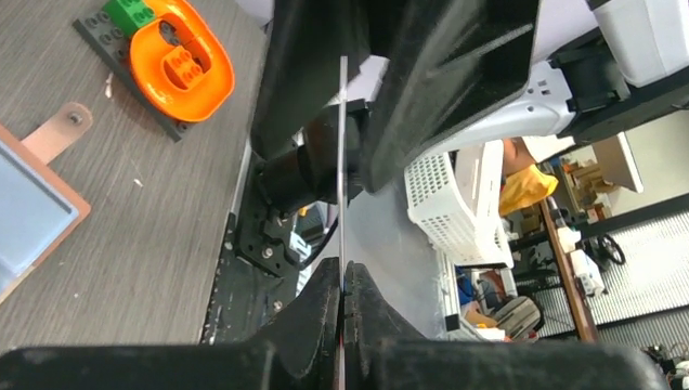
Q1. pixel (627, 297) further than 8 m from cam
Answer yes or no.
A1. No.

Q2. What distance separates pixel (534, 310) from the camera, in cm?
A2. Roughly 346.1 cm.

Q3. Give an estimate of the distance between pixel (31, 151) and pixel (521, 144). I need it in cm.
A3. Roughly 152.7 cm.

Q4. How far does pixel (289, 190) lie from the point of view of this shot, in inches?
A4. Roughly 19.6 in.

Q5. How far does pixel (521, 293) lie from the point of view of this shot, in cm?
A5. Roughly 374.9 cm.

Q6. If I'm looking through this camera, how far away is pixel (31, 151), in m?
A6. Roughly 0.325 m.

